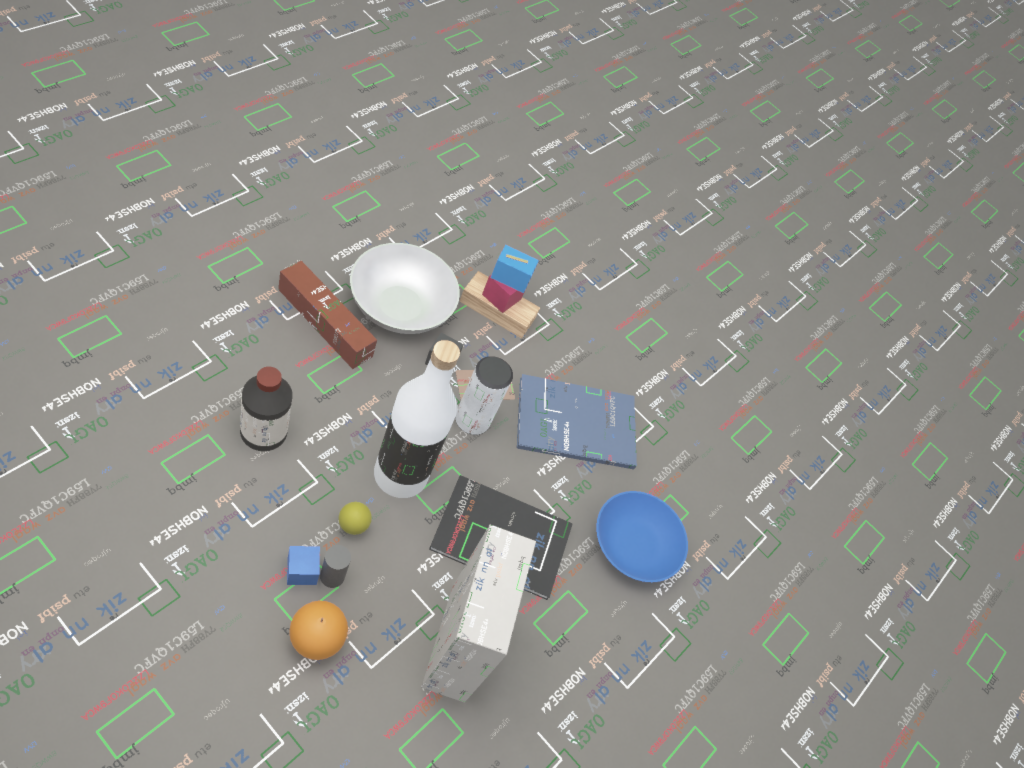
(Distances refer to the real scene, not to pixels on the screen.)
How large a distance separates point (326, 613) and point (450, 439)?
33.6cm

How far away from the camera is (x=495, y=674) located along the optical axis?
1157mm

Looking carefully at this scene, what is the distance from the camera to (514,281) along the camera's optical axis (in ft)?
4.569

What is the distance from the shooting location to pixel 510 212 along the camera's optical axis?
160.6 centimetres

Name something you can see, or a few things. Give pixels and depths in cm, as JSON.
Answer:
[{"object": "box", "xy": [327, 314], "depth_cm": 132.8}]

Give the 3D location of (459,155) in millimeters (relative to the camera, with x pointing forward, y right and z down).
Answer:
(1649, -94, -410)

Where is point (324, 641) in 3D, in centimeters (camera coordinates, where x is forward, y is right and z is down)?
(106.5, -21.8, 29.9)

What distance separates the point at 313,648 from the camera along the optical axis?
1.064m

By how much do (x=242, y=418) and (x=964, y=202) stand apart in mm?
1618

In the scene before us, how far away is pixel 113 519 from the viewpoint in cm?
113.2

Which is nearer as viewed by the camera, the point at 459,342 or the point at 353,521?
the point at 353,521

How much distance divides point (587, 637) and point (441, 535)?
9.29 inches

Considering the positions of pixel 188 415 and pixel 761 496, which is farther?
pixel 761 496

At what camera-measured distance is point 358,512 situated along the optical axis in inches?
46.39

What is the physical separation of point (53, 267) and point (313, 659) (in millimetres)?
678

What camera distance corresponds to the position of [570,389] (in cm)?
141.7

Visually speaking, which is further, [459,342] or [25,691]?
[459,342]

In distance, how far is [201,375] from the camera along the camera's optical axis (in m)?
1.272
